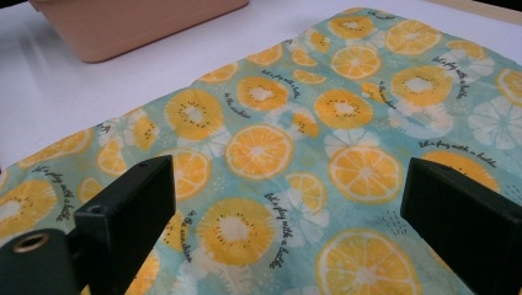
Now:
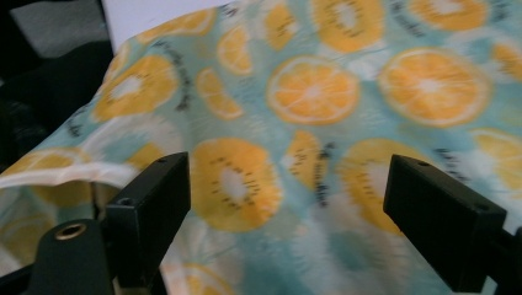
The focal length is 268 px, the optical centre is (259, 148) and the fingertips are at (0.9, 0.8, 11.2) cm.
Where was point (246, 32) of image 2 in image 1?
[120, 142]
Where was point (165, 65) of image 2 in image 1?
[45, 186]
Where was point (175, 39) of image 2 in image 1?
[55, 162]
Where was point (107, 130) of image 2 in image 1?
out of view
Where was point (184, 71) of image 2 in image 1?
[64, 186]
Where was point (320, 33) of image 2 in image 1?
[177, 131]
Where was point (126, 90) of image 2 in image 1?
[6, 214]
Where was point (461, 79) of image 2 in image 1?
[276, 141]
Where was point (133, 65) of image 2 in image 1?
[12, 190]
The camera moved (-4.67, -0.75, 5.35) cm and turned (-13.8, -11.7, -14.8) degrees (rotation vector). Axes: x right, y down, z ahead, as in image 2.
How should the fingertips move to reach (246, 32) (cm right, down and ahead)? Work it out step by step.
Same point in image 1: (120, 142)
Lens distortion: small
With the camera's turn undone = (120, 142) rotated by (13.8, 11.7, 14.8) degrees = (192, 51)
Parallax in x = 192 - 246 = -54 px
Pixels from centre = 192 - 259 = -67 px
Depth = (focal length * move right - pixels from centre * move ahead) / parallax = (268 * (-4.67) - (-67) * 5.35) / (-54) = (-1251.56 - (-358.45)) / (-54) = -893.11 / (-54) = 16.5 cm
Right of the camera = (x - centre x) * depth / focal length = (246 - 259) * 16.5 / 268 = -0.8 cm
Down from the camera = (y - centre y) * depth / focal length = (32 - 148) * 16.5 / 268 = -7.1 cm
From the fingertips = (right, down, depth) - fingertips = (-0.8, -7.1, 16.5) - (0.9, 0.8, 11.2) = (-1.7, -7.9, 5.3) cm
Is that point where the fingertips would close? no
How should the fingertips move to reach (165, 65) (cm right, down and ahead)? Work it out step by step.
Same point in image 1: (45, 186)
Lens distortion: small
With the camera's turn undone = (45, 186) rotated by (13.8, 11.7, 14.8) degrees = (126, 77)
Parallax in x = 126 - 165 = -39 px
Pixels from centre = 126 - 259 = -133 px
Depth = (focal length * move right - pixels from centre * move ahead) / parallax = (268 * (-4.67) - (-133) * 5.35) / (-39) = (-1251.56 - (-711.55)) / (-39) = -540.01 / (-39) = 13.8 cm
Right of the camera = (x - centre x) * depth / focal length = (165 - 259) * 13.8 / 268 = -4.8 cm
Down from the camera = (y - centre y) * depth / focal length = (65 - 148) * 13.8 / 268 = -4.3 cm
From the fingertips = (right, down, depth) - fingertips = (-4.8, -4.3, 13.8) - (0.9, 0.8, 11.2) = (-5.7, -5.1, 2.6) cm
Is that point where the fingertips would close? no
